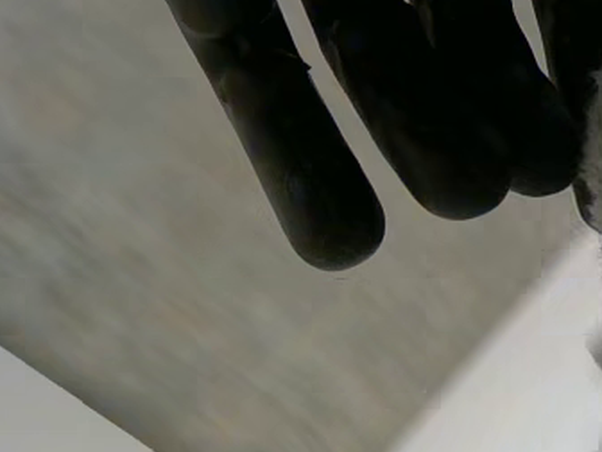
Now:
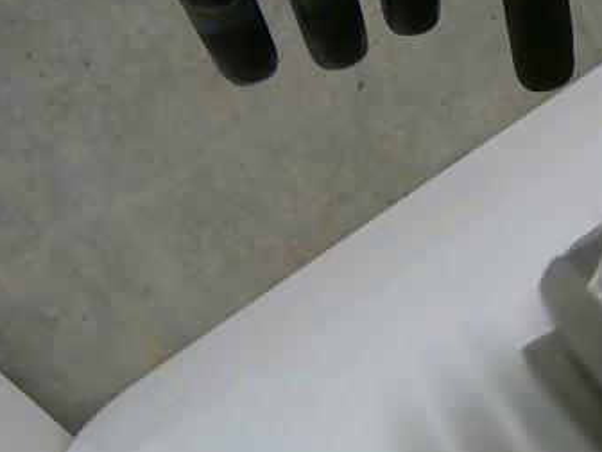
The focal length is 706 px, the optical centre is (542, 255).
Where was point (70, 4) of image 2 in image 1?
[236, 187]
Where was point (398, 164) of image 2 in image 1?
[530, 247]
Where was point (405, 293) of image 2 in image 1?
[576, 364]
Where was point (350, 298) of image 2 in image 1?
[524, 380]
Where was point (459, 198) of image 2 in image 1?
[596, 264]
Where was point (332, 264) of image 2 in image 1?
[496, 352]
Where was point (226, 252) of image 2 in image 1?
[401, 363]
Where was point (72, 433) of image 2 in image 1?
out of view
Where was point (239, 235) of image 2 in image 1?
[408, 346]
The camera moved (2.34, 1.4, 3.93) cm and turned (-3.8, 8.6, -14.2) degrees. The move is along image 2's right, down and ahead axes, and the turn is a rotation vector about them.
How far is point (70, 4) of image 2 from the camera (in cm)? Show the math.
Same point in image 1: (236, 187)
Lens distortion: too large to triangulate
Estimated depth: about 50.6 cm
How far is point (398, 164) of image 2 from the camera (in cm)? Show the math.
Same point in image 1: (530, 247)
Lens distortion: small
With the camera's turn undone = (530, 247) rotated by (3.8, -8.6, 14.2) degrees = (432, 184)
Disparity in x = 432 - 398 = 34 px
Pixels from centre = 432 - 542 = -110 px
Depth = (focal length * move right - pixels from centre * move ahead) / disparity = (706 * 2.34 - (-110) * 3.93) / 34 = (1652.04 - (-432.3)) / 34 = 2084.34 / 34 = 61.3 cm
